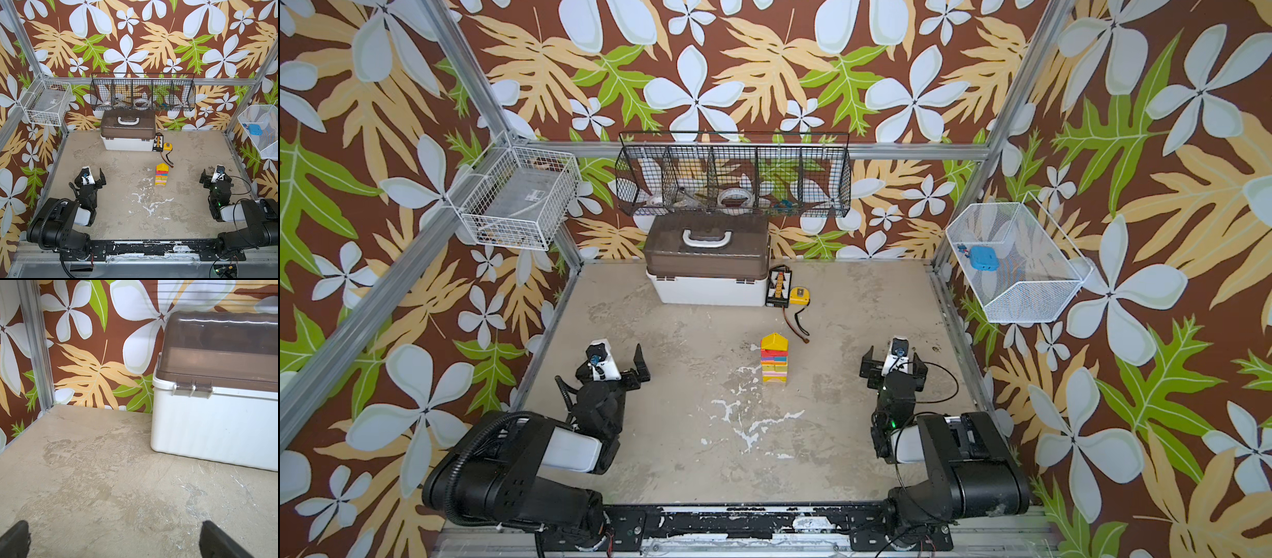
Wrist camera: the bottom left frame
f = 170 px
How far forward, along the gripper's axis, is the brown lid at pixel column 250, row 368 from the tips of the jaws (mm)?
186 millimeters ahead.
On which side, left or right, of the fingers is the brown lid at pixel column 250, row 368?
Pretty sure it's right.
